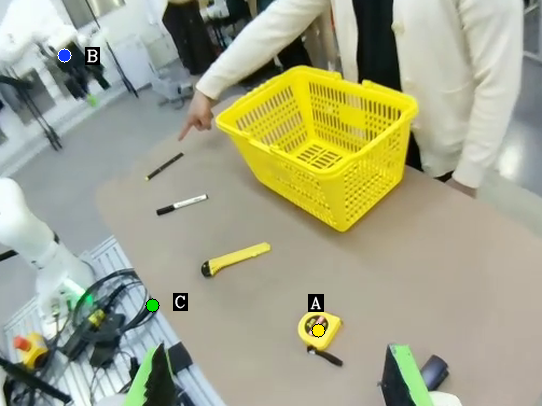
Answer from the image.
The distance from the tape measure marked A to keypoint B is 0.77 metres.
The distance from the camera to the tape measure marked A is 0.59 metres.
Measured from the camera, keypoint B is 0.75 metres away.
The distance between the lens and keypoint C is 0.91 metres.
